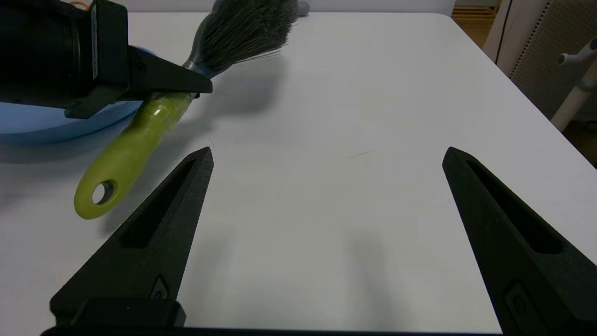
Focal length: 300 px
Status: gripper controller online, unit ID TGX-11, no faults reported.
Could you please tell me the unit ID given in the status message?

The unit ID is TGX-11.

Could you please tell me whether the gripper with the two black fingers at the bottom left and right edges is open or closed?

The gripper is open, with its two fingers wide apart.

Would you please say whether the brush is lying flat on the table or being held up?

Held up, tilted.

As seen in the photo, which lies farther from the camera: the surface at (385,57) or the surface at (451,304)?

the surface at (385,57)

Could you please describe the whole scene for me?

A white tabletop fills most of the view, with two black gripper fingers at the lower left and right edges. At the upper left, another black gripper-like device holds a brush with a green handle and dark bristles, and a blue round object sits behind it. Part of a pale, perforated object can be seen beyond the table at the upper right.

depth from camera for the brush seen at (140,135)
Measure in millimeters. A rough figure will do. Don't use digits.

two hundred nine millimetres

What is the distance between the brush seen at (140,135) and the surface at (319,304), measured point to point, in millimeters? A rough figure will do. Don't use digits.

one hundred sixty-four millimetres

